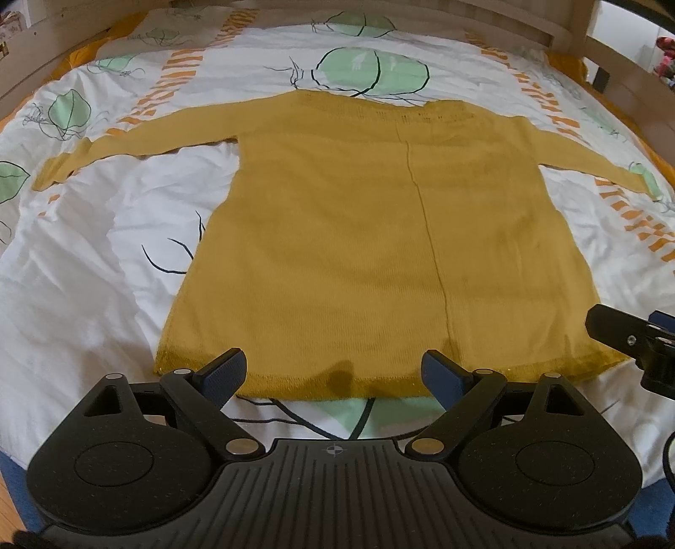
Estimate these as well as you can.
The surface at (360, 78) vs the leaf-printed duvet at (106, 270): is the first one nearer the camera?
No.

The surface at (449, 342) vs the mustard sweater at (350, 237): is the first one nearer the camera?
Yes.

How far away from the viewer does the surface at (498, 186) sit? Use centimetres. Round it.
Approximately 32 centimetres.

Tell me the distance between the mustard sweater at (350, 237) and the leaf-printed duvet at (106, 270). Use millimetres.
I get 226 millimetres.

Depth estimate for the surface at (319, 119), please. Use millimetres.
394 millimetres.

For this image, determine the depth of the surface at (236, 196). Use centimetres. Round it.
29 centimetres.

